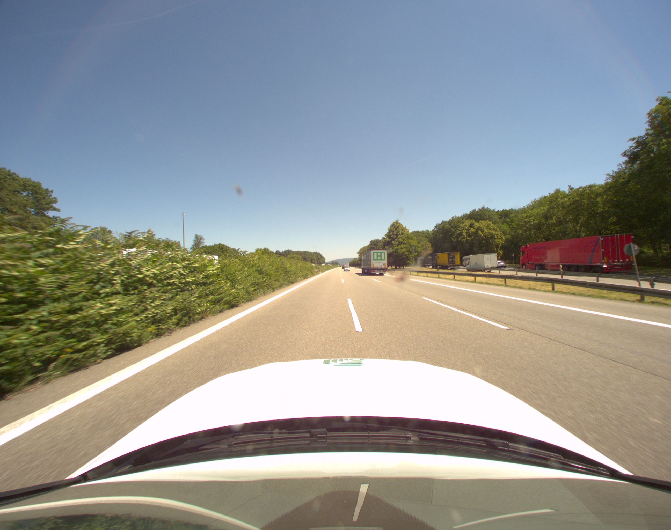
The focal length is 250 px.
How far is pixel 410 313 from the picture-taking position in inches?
309

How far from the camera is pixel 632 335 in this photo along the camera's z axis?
5.18m

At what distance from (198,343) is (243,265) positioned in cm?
758

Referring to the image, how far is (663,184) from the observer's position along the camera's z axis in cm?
2662

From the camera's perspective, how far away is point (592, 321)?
652 centimetres

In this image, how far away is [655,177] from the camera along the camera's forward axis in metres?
27.2

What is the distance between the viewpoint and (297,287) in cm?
1825

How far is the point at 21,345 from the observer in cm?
326

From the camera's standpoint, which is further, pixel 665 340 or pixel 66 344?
pixel 665 340

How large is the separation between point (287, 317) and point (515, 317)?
259 inches

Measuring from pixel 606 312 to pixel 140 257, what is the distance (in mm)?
12904

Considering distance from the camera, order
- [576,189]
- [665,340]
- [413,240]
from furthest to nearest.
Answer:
[413,240], [576,189], [665,340]

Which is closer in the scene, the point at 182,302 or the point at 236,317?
the point at 182,302

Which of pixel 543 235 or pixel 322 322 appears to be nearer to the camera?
pixel 322 322

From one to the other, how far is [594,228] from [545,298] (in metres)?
32.3

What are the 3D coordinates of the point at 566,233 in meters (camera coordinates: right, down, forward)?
(37.92, -4.97, 42.01)

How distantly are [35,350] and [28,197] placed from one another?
71148 mm

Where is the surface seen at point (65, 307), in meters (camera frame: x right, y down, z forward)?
(-4.31, 0.68, 3.93)

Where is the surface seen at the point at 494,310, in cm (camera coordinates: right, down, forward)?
(505, 151, 823)

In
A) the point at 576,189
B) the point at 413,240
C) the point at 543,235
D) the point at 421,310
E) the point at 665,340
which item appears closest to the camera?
the point at 665,340

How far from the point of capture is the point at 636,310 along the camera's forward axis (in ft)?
25.6

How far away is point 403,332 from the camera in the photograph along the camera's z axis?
5.66 meters

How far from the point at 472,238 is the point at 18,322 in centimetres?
8476
